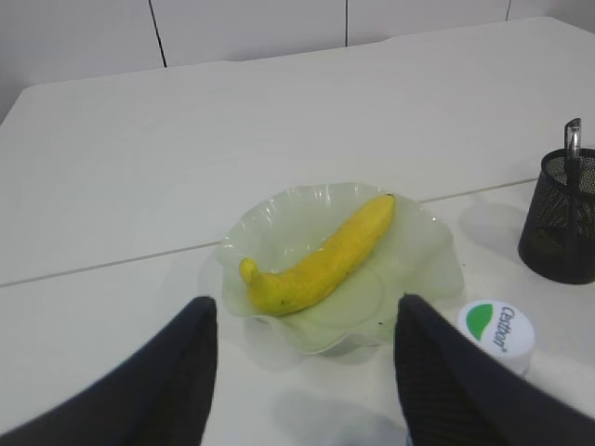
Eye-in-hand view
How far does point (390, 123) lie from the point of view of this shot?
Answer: 72.0cm
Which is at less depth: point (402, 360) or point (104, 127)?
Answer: point (402, 360)
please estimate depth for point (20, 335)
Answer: 42.8cm
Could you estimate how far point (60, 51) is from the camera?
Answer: 91.0cm
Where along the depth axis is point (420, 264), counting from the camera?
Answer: 43.6cm
